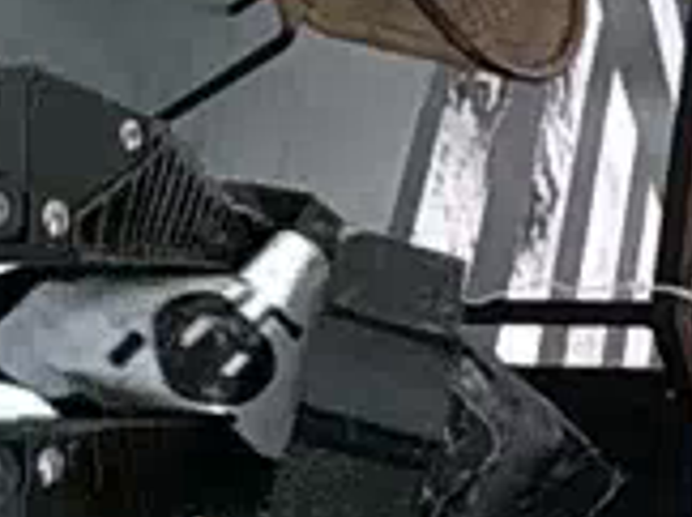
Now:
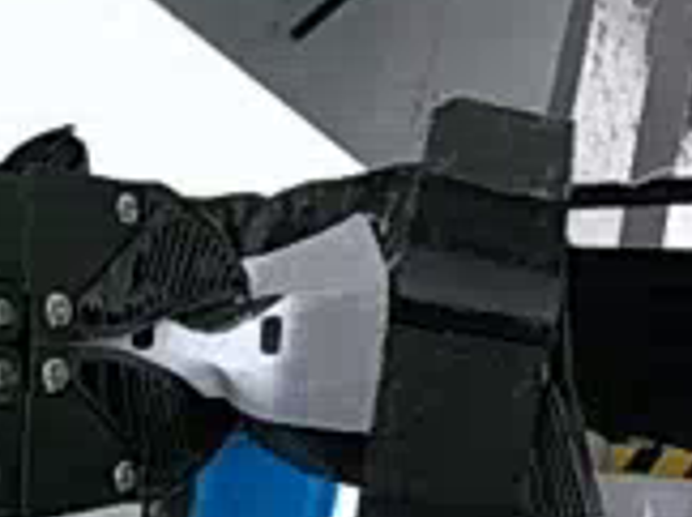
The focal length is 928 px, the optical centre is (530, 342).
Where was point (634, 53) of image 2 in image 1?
[474, 175]
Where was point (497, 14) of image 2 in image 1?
[347, 127]
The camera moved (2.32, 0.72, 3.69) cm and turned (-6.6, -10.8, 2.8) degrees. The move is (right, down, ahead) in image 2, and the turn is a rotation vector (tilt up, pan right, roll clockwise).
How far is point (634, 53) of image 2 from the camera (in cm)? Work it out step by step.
Same point in image 1: (474, 175)
Lens distortion: small
Without the rotation = (474, 175) rotated by (6.6, 10.8, -2.8) degrees = (640, 59)
Shift in x = 640 − 634 = 6 px, too small to triangulate
Depth ≈ 286.9 cm
